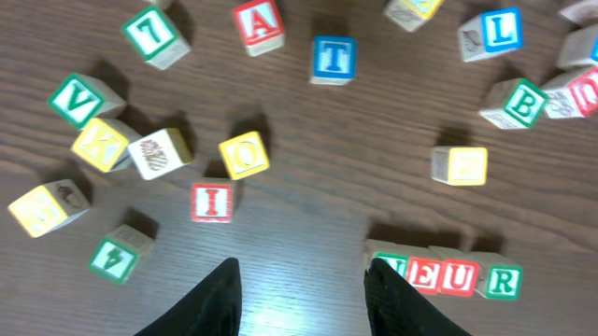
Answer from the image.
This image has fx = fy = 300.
**Question:** To guard the yellow block at (38, 213) against a sideways collision with the yellow-faced cube at (244, 154), on which side of the yellow block at (38, 213) should a bumper go, right or left?
**Answer:** right

**Question:** If someone looked at this image through the back of the sheet, on which side of the yellow block at (38, 213) would they see the yellow-faced cube at (244, 154), left or right?
**Answer:** left

